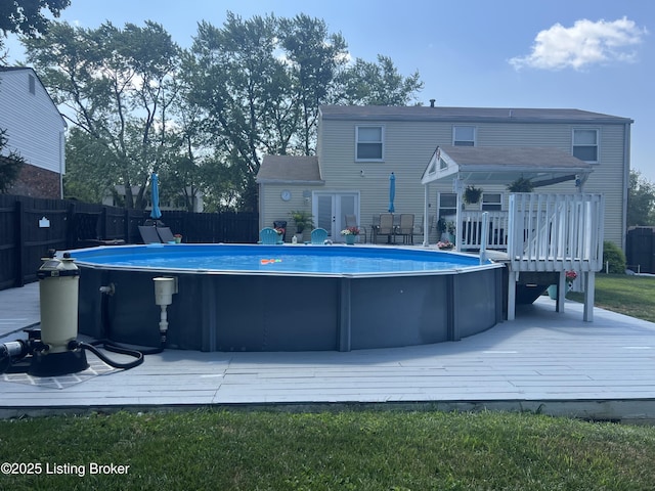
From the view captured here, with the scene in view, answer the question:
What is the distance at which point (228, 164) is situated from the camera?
26531mm

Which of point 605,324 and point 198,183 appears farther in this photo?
point 198,183

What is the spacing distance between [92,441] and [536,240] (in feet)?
17.8

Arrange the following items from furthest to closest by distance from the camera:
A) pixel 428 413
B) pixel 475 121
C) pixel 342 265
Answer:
pixel 475 121 > pixel 342 265 > pixel 428 413

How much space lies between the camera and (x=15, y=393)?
3223 mm

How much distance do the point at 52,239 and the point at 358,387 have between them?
871 cm

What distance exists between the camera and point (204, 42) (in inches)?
1032

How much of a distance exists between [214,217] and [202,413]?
16.7 metres

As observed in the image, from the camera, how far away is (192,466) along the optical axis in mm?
2246

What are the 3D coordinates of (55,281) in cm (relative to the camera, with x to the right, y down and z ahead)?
(-194, 26, 352)

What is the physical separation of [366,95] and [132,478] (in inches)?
1086

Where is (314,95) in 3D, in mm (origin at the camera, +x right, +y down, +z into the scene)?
(-709, -8315, 27422)

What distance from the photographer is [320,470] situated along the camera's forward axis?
7.42 feet

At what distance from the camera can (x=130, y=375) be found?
3.69 metres

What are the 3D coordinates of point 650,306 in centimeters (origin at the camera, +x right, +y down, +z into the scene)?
(508, 96, 777)

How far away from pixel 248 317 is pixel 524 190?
7.54 metres

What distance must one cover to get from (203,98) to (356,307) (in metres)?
23.4

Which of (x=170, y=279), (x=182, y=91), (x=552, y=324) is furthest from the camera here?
(x=182, y=91)

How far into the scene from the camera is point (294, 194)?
16219 millimetres

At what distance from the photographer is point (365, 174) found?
16.4m

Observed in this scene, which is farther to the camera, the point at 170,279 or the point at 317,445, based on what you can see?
the point at 170,279

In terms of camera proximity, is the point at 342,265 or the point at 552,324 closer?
the point at 552,324

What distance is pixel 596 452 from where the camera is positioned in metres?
2.46
